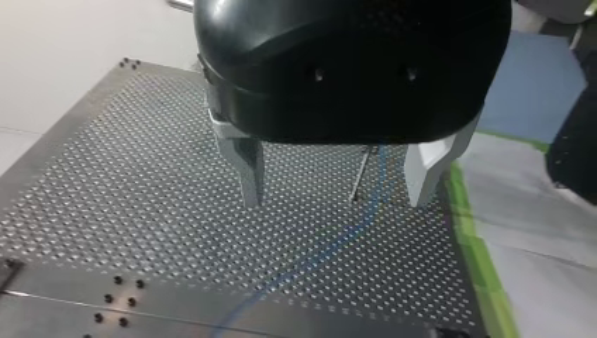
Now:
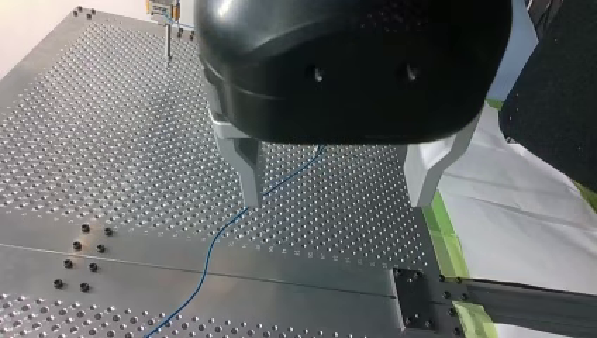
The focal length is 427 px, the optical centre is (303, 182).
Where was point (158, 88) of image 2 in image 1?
[197, 135]
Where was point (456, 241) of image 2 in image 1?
[505, 298]
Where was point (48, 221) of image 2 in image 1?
[82, 272]
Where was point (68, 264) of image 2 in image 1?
[98, 318]
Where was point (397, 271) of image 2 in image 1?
[440, 331]
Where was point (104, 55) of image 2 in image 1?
[146, 104]
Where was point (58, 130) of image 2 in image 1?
[98, 178]
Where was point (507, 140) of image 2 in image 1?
[555, 185]
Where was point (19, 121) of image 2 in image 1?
[61, 170]
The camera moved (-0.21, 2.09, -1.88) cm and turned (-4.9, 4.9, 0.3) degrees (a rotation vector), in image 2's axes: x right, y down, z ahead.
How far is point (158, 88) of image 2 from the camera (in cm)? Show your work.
Same point in image 1: (197, 135)
Lens distortion: small
With the camera's turn undone = (197, 135) rotated by (4.9, -4.9, -0.3) degrees = (155, 97)
Disparity in y = 97 - 88 = 9 px, too small to triangulate
Estimated depth ≈ 87.6 cm
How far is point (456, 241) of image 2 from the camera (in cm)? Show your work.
Same point in image 1: (505, 298)
Lens distortion: small
With the camera's turn undone = (505, 298) rotated by (4.9, -4.9, -0.3) degrees = (459, 255)
Disparity in y = 255 - 241 = 14 px
Pixels from centre = 255 - 182 = 73 px
Depth = (focal length · move down - pixels from centre · move ahead) / disparity = (427 · 2.09 - 73 · (-1.88)) / 14 = (892.43 - (-137.24)) / 14 = 1029.67 / 14 = 73.5 cm
